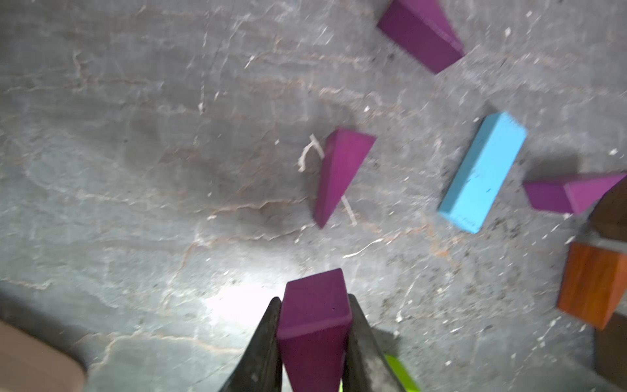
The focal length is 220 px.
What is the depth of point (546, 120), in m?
0.192
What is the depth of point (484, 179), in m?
0.165
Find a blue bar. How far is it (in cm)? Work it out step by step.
Location: (488, 161)
Opposite edges: (456, 225), (510, 116)
Size in the image = √((510 − 456)² + (225 − 116)²) = 122 px
Real size ≈ 8.9 cm
Depth = focal length × real size / size in the image = 220 × 8.9 / 122 = 16.0 cm
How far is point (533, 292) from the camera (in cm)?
19.3
